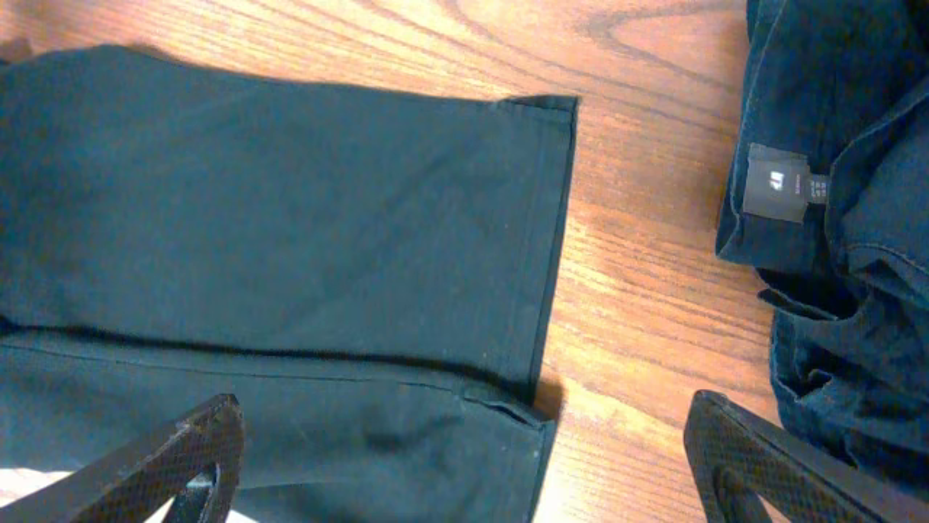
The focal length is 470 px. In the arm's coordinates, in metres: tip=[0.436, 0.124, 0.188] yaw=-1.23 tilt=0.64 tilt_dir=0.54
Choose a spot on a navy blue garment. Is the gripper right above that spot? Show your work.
Navy blue garment: pixel (836, 70)
Spot straight below the gripper: (508, 381)
Error right in the picture ≈ 0.176 m
Error up in the picture ≈ 0.162 m
Picture right, in the arm's axes = (cos(yaw), sin(yaw)) = (cos(-1.23), sin(-1.23)) = (0.334, -0.942)
Picture up, in the arm's axes = (-sin(yaw), cos(yaw)) = (0.942, 0.334)
Move = error right × picture right + error up × picture up = 0.176 × (0.334, -0.942) + 0.162 × (0.942, 0.334) = (0.211, -0.112) m
New position = tip + move = (0.436, 0.124) + (0.211, -0.112) = (0.647, 0.012) m
Length of the move = √(0.211² + (-0.112)²) = 0.239 m
Lined up (within 0.02 m)? 0.239 ≥ 0.02, so no
